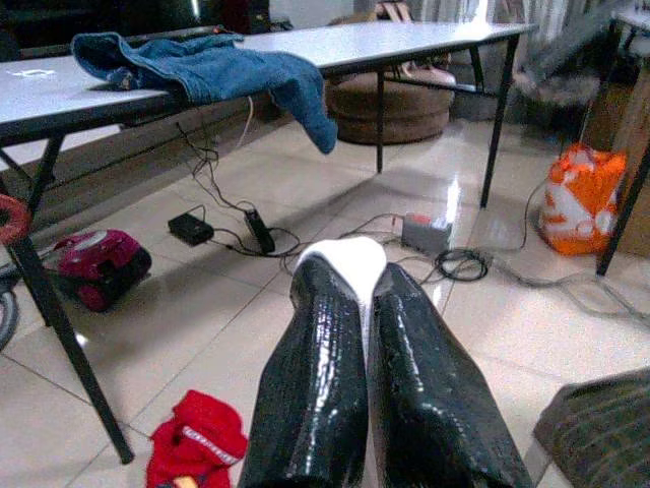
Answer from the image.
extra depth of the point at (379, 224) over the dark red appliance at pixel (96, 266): 36.5 cm
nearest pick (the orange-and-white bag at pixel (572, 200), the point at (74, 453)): the point at (74, 453)
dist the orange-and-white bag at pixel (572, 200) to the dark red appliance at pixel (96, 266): 136.7 cm
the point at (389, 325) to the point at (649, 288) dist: 142.1 cm
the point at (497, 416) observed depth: 6.2 cm
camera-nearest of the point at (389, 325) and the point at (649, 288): the point at (389, 325)
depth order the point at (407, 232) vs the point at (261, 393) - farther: the point at (407, 232)
